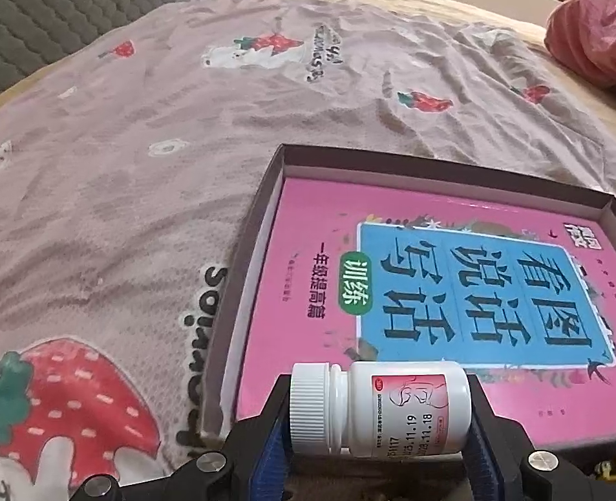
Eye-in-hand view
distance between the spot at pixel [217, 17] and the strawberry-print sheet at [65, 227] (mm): 604
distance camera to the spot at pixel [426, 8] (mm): 1116
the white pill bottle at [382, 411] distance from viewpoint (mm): 91
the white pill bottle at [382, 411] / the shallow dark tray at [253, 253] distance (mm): 155
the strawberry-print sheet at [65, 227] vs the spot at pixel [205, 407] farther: strawberry-print sheet at [65, 227]
